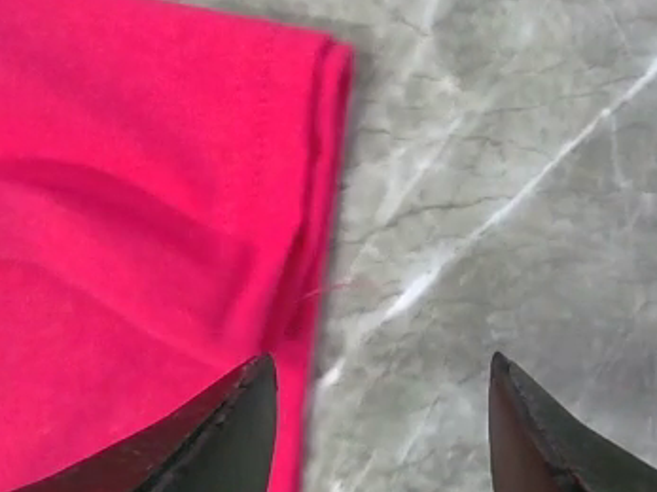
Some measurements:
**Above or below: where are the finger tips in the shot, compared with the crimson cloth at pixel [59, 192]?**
below

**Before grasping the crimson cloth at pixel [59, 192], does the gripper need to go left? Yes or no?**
yes

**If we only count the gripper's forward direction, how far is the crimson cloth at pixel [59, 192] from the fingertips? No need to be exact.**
6 centimeters

